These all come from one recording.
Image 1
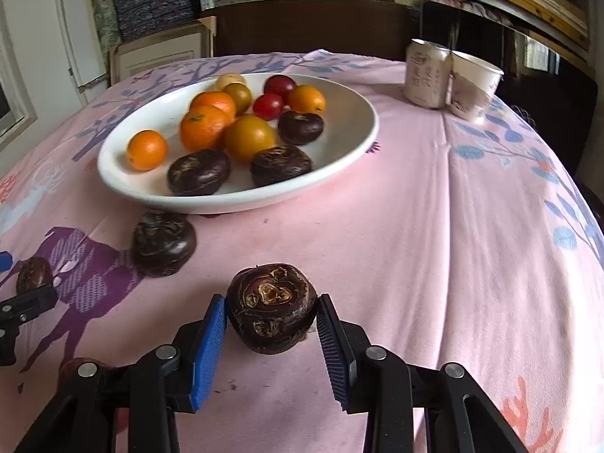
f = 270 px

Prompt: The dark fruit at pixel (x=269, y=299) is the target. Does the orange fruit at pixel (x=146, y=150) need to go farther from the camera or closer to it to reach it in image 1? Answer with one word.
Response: Closer

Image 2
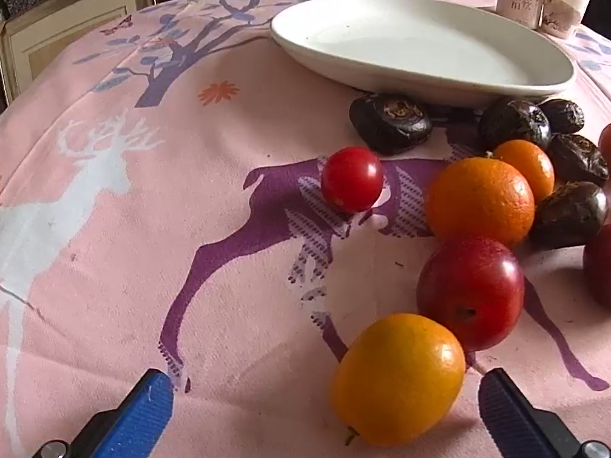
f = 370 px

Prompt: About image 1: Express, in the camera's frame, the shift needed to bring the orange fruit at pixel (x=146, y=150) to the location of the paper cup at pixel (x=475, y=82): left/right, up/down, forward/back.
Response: Right 0.351 m, up 0.116 m, forward 0.025 m

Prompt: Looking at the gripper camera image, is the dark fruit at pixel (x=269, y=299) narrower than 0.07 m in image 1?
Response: Yes

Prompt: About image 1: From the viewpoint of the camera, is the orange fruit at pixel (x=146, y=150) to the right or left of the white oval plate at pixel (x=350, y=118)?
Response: Left

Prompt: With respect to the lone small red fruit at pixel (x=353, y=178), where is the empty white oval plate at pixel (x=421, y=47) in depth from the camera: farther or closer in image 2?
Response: Farther

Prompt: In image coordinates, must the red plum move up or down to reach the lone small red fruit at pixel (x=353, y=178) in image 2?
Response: Up

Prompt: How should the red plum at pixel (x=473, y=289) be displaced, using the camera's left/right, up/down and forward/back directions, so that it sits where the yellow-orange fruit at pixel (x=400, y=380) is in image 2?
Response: Left 0.026 m, down 0.023 m, back 0.015 m

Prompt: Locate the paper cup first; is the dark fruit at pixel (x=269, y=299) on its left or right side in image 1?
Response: Left

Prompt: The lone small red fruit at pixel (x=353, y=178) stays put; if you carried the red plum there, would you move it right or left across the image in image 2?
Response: Left

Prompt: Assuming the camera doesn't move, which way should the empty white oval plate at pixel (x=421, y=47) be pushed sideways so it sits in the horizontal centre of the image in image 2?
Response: Left

